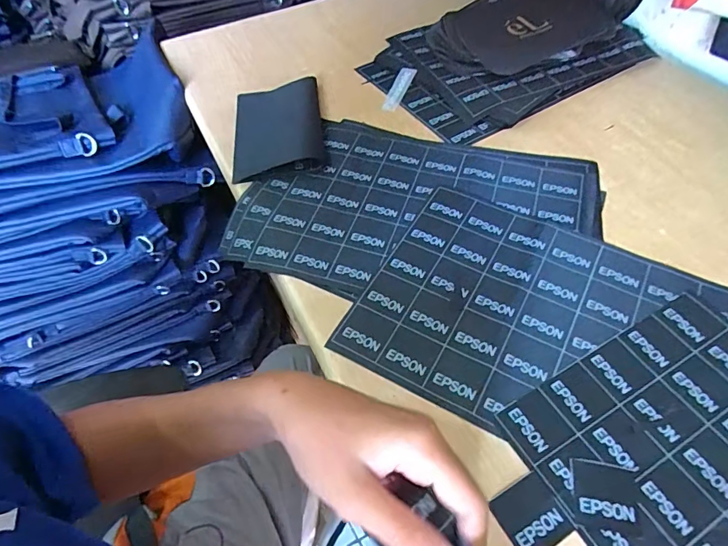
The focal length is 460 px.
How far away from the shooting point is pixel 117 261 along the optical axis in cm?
64.3

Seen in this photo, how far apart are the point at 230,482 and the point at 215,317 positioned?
0.338 metres

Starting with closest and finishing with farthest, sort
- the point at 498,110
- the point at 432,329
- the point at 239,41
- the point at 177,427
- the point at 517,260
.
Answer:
the point at 177,427 → the point at 432,329 → the point at 517,260 → the point at 498,110 → the point at 239,41

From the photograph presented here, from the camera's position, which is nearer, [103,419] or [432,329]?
[103,419]

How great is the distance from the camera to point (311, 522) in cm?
79.3

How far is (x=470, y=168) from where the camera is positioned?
47.9cm

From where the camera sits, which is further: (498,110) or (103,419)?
(498,110)

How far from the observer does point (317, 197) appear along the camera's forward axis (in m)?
0.462

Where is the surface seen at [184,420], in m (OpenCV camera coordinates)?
(-0.109, 0.090, 0.278)

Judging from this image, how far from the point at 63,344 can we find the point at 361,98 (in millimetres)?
569

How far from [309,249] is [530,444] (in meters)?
0.244

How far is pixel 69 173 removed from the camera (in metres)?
0.574

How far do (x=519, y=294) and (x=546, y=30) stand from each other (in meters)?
0.381

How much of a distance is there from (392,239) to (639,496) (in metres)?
0.267

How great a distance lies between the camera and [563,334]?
0.359 metres

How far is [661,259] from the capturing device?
1.313ft

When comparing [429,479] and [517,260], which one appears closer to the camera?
[429,479]

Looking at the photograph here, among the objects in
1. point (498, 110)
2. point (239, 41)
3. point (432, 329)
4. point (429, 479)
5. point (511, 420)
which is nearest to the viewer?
point (429, 479)

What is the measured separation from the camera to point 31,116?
64.1cm

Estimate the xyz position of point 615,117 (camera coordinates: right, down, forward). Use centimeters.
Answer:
(28.8, -17.8, 52.3)

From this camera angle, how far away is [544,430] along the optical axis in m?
0.318

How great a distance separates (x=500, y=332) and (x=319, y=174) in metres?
0.247

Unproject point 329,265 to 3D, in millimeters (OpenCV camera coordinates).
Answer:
(-31, -7, 412)
